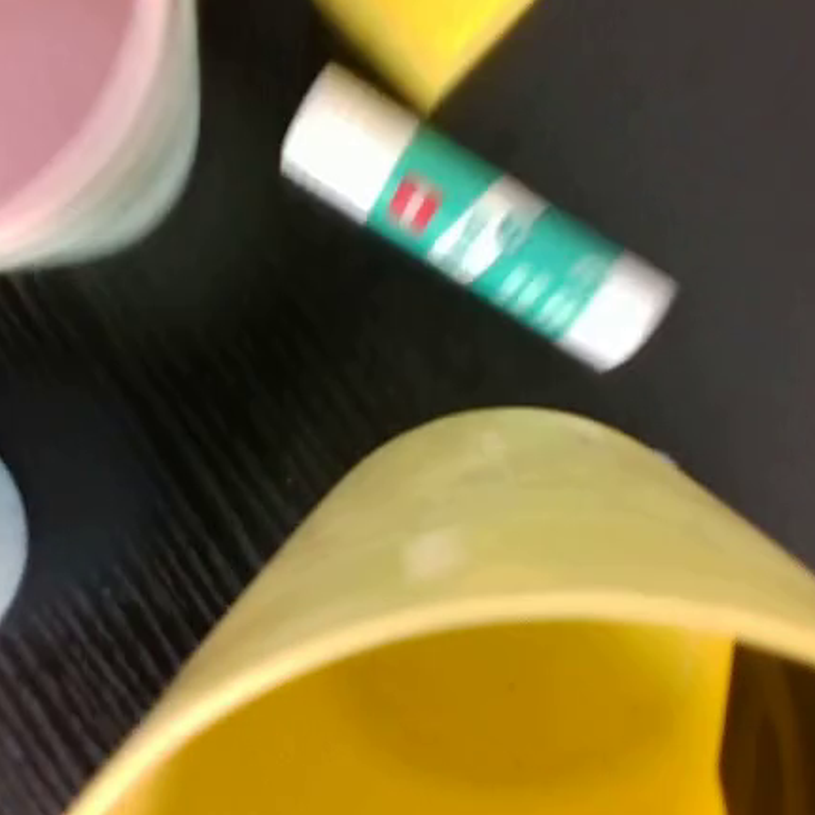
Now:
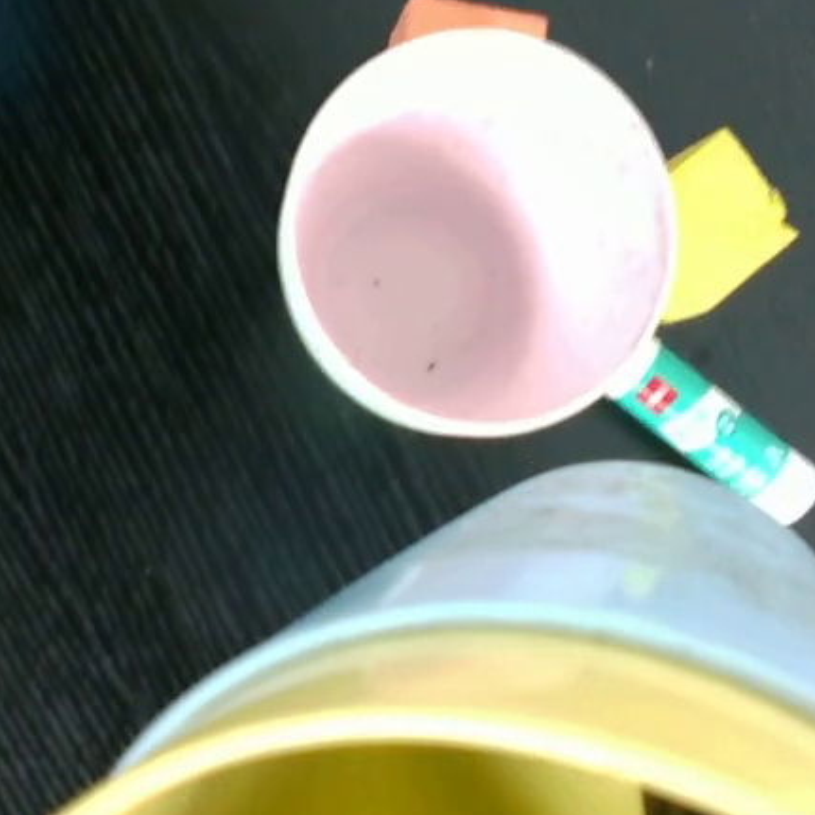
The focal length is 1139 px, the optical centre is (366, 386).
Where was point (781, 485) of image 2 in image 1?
[600, 312]
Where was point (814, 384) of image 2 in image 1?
[654, 175]
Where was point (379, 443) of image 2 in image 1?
[64, 311]
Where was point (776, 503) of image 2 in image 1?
[595, 338]
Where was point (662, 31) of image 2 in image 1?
out of view
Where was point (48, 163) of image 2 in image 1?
out of view
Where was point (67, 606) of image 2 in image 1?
out of view
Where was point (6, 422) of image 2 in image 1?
out of view
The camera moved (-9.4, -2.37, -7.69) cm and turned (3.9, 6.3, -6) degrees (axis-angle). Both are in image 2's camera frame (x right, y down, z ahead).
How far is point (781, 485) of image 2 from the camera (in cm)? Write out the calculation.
Match in image 1: (600, 312)
Lens distortion: small
Without the rotation = (600, 312) rotated by (-3.9, -6.3, 6) degrees = (474, 408)
Shift in x = 474 - 781 = -307 px
Pixels from centre = 474 - 366 = 108 px
Depth = (focal length * move right - pixels from centre * move ahead) / shift = (1139 * (-9.4) - 108 * (-7.69)) / (-307) = (-10706.6 - (-830.52)) / (-307) = -9876.08 / (-307) = 32.2 cm
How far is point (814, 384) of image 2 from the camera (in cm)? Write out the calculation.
Match in image 1: (654, 175)
Lens distortion: small
Without the rotation = (654, 175) rotated by (-3.9, -6.3, 6) degrees = (538, 282)
Shift in x = 538 - 814 = -276 px
Pixels from centre = 538 - 366 = 172 px
Depth = (focal length * move right - pixels from centre * move ahead) / shift = (1139 * (-9.4) - 172 * (-7.69)) / (-276) = (-10706.6 - (-1322.68)) / (-276) = -9383.92 / (-276) = 34.0 cm
